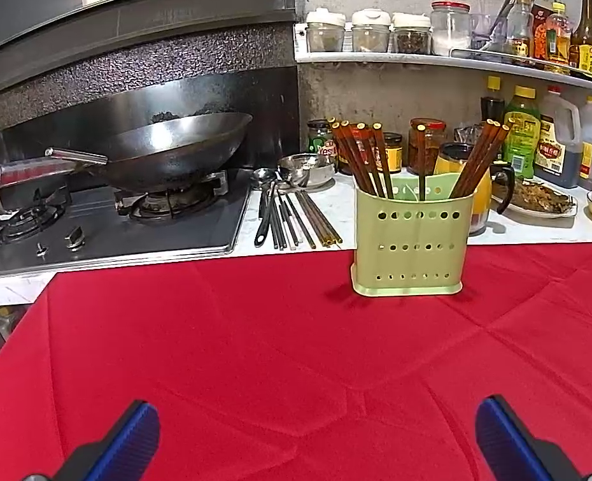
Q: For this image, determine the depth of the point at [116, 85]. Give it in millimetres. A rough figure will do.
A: 856mm
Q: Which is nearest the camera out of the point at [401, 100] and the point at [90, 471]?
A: the point at [90, 471]
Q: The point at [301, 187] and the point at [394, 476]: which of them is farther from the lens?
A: the point at [301, 187]
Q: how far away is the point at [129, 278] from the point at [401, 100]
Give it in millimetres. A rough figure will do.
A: 718mm
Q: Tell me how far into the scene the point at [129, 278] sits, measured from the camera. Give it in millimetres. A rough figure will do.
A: 546mm
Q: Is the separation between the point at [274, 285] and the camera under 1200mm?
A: yes
